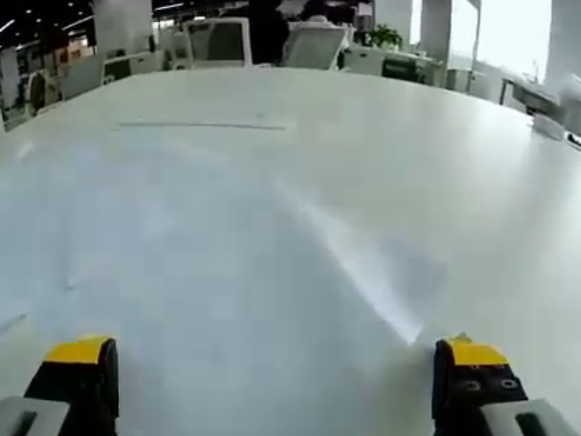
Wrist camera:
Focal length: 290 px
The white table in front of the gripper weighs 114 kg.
Question: Depth comparison between pixel <403, 4> and the table at pixel <247, 93>: which is farther?
Answer: Pixel <403, 4>.

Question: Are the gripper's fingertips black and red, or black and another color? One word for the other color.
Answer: Yellow

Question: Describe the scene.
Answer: A two-fingered gripper with black and yellow tips is held over a large white table, with thin, pale, sheet-like material spread in front of it. Behind the table is an office area with chairs, desks and a green plant. Bright windows light the right side.

Question: hey which is further back, pixel <496, 60> or pixel <145, 79>
Answer: Pixel <496, 60>.

Question: Estimate the camera's range to pixel <124, 344>. In inches, please. Roughly is fine.
Answer: 4 inches.

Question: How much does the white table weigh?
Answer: The white table weighs 114 kg.

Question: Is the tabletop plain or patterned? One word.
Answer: Plain

